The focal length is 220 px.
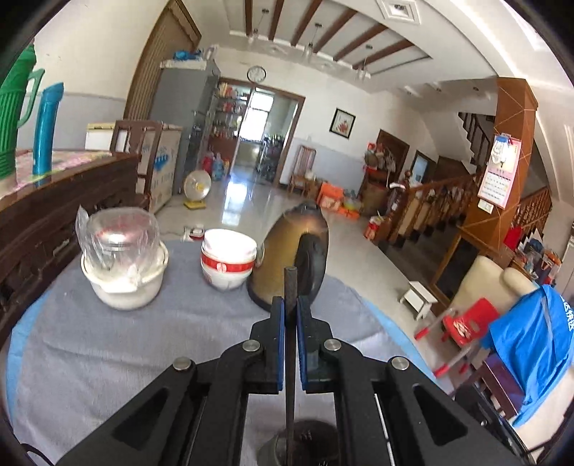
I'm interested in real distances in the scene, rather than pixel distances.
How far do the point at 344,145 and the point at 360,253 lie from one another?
2.793 m

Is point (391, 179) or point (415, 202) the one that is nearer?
point (415, 202)

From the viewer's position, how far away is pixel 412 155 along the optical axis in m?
4.446

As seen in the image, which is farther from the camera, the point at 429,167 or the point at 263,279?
the point at 429,167

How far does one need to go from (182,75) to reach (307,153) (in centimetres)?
288.6

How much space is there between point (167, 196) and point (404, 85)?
159.43 inches

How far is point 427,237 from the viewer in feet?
9.229

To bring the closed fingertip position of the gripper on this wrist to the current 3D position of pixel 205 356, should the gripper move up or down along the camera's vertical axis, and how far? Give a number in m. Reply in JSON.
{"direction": "down", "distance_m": 0.144}

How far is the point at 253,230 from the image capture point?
2312 millimetres

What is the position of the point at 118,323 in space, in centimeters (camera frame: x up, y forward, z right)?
(-13.6, 28.6, -29.5)

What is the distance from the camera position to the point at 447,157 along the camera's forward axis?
4219mm

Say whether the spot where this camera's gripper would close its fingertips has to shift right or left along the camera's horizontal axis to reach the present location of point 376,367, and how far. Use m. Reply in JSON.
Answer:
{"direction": "right", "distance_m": 0.033}

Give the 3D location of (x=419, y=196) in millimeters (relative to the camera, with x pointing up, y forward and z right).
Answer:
(715, 2689, 1900)

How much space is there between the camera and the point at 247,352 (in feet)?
0.236

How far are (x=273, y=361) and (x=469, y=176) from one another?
4.200 m

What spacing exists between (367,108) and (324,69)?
4.240 ft

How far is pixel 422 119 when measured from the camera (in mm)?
3977

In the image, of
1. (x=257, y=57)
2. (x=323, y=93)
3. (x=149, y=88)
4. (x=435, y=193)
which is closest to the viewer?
(x=149, y=88)

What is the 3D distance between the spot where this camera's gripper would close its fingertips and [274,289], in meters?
0.310

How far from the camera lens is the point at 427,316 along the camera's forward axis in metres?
1.702

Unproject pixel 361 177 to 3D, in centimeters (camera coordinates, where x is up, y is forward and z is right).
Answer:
(157.4, 463.0, 170.9)

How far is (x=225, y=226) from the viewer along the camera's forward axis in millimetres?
2188

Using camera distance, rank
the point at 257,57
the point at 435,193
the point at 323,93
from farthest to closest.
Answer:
the point at 323,93 → the point at 257,57 → the point at 435,193

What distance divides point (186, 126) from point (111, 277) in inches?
99.92

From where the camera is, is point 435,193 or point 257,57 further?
point 257,57

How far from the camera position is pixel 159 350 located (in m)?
0.283

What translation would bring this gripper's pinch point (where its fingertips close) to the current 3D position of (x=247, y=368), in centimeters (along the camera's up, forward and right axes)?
(-0.8, -6.2, -1.3)
